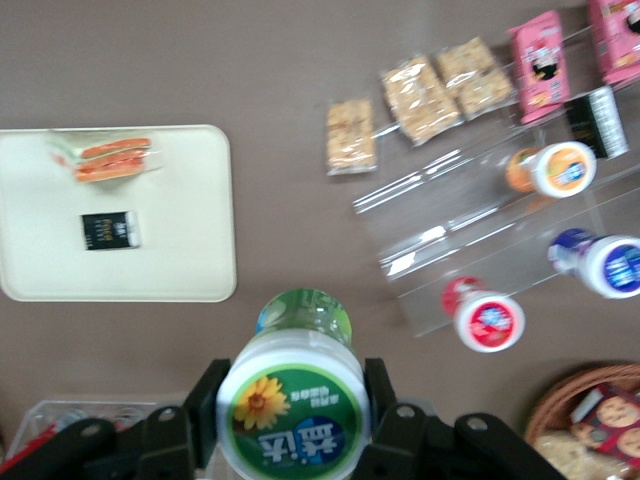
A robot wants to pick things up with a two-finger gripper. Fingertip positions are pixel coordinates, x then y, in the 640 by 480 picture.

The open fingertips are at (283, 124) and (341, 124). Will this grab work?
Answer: No

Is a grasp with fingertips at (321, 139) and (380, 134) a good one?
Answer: Yes

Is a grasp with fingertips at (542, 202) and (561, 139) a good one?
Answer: Yes

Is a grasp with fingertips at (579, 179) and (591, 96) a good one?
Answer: No

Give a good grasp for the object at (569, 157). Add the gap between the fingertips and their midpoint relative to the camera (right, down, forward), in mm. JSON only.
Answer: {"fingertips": [[549, 205], [551, 135]], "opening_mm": 75, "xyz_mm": [245, -76, 415]}

